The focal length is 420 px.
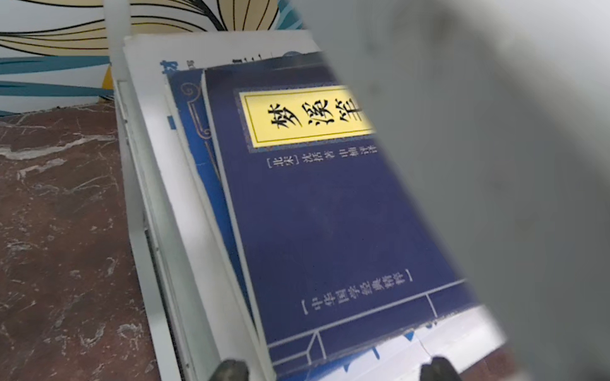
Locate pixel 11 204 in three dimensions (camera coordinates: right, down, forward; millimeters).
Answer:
(-244, 8, 375)

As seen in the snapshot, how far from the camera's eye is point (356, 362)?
0.174 metres

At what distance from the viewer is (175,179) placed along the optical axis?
0.196 metres

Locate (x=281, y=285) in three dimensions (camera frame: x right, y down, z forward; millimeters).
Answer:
(-8, 32, 163)

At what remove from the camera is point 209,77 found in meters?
0.203

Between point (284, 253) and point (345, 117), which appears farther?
point (345, 117)

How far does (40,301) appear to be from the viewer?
0.341 m

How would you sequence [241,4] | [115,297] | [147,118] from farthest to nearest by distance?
1. [241,4]
2. [115,297]
3. [147,118]

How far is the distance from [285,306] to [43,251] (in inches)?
11.15

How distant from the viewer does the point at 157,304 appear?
1.127ft

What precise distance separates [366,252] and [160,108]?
0.394ft

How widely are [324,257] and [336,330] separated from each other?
2.7 cm

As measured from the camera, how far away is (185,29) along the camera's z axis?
1.479 feet

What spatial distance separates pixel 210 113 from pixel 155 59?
0.172 ft

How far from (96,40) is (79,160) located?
0.365 feet

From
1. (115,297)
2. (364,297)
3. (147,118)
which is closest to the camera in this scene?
(364,297)

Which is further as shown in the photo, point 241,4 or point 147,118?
point 241,4

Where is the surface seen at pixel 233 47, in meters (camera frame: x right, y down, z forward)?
(-0.040, -0.076, 0.235)

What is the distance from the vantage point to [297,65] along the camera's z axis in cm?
22.5

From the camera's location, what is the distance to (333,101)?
218 mm

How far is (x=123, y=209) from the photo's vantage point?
394mm

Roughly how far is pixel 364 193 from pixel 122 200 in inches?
11.00

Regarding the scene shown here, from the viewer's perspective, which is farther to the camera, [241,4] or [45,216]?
[241,4]
